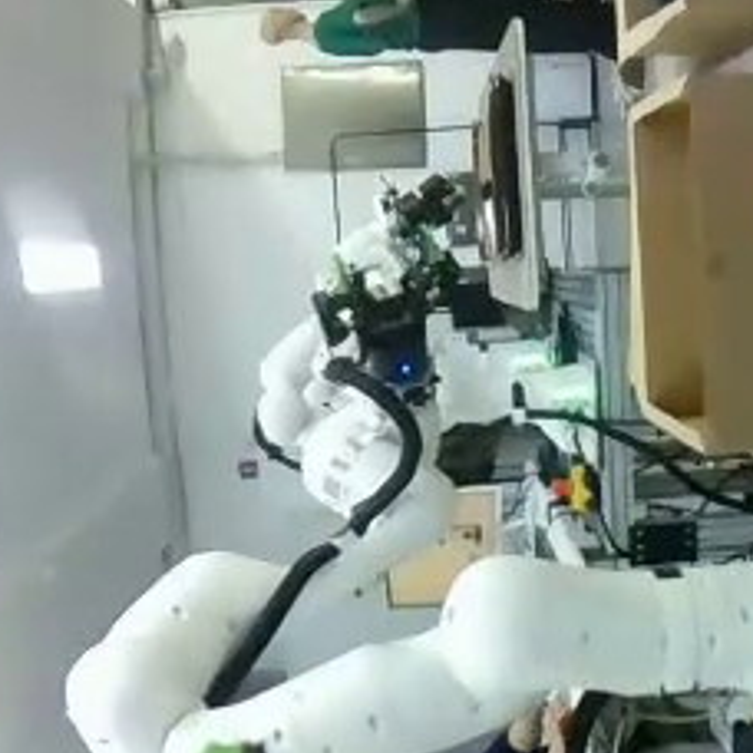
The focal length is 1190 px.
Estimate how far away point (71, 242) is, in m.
4.694
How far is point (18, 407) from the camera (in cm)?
397.5
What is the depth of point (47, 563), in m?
4.158
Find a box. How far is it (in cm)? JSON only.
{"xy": [734, 351], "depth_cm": 72.8}
